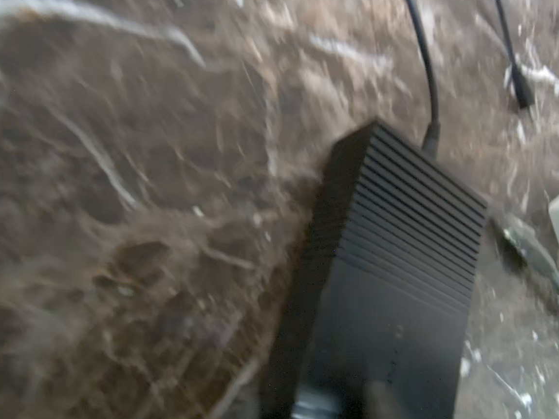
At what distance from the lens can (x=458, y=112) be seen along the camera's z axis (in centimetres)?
17.7

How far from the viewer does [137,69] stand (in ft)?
0.36

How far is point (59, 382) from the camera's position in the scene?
0.09 meters

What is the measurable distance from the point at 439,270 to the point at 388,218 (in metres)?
0.03

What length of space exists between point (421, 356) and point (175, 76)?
4.74 inches

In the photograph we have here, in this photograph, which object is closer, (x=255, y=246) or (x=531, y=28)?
(x=255, y=246)

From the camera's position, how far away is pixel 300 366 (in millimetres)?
89

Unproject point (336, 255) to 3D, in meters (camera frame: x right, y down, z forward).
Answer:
(0.018, 0.013, 0.098)

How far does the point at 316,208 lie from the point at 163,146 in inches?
2.14

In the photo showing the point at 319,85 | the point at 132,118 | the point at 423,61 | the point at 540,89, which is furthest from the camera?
the point at 540,89

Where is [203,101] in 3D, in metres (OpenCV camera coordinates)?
(-0.025, -0.034, 0.116)

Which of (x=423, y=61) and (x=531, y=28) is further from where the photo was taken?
(x=531, y=28)

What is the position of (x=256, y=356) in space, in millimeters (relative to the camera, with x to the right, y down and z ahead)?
(-7, 47, 110)

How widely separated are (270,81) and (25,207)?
0.280ft

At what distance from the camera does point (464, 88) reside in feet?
0.60

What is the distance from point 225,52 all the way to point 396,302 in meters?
0.10

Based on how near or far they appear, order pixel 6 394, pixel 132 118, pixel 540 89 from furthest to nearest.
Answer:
pixel 540 89 → pixel 132 118 → pixel 6 394

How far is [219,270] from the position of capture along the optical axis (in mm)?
109

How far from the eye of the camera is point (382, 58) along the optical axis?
15.7cm

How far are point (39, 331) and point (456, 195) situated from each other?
0.14 metres

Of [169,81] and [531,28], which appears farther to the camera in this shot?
[531,28]

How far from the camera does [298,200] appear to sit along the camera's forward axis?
0.413 ft

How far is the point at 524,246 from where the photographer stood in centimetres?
18.2
